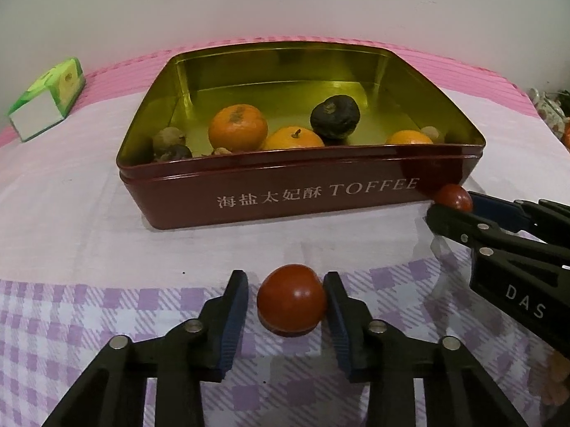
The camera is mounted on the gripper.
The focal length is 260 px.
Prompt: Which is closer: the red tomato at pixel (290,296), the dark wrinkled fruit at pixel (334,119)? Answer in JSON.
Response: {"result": "red tomato"}

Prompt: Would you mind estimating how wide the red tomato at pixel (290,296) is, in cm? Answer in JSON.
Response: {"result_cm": 2.9}

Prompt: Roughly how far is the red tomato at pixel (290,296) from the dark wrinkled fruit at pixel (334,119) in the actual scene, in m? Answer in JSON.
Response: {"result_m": 0.133}

